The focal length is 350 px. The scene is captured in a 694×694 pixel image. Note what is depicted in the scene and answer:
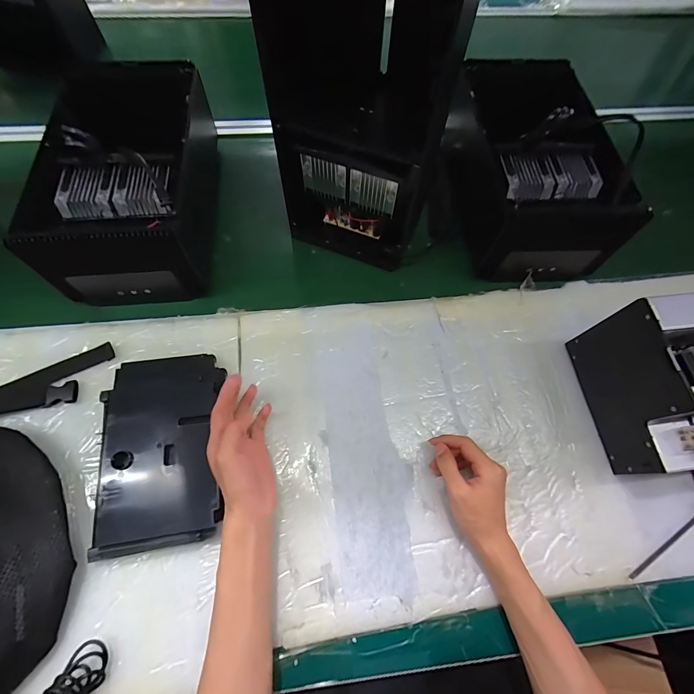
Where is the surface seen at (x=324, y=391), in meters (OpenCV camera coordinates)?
(-0.030, 0.059, 0.462)

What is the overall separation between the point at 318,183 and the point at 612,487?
1.819ft

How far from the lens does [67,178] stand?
1.524 ft

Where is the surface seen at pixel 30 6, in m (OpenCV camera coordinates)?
(-0.584, -0.628, 0.640)

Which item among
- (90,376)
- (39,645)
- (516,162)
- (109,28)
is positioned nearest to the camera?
(39,645)

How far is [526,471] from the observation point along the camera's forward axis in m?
0.433

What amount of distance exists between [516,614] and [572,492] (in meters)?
0.162

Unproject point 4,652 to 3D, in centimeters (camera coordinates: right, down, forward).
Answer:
(-32.2, 28.7, 32.6)

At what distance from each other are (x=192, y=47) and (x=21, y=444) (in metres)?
1.259

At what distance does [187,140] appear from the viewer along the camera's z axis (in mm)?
484

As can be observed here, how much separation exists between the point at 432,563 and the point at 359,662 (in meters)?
0.122

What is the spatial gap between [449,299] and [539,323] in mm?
134

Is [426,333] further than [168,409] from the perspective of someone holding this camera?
Yes

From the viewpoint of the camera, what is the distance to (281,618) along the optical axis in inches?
14.52

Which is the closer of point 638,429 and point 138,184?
point 638,429

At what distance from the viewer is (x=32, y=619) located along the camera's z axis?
0.343 meters

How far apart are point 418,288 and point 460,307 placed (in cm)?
7.5

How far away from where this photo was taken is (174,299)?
1.648 feet

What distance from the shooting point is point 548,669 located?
323 millimetres

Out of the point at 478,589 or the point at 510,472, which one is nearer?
the point at 478,589

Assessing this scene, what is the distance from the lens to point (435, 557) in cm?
39.7

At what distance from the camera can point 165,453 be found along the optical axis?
0.393 m

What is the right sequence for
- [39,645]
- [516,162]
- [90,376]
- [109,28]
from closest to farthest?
[39,645] → [90,376] → [516,162] → [109,28]
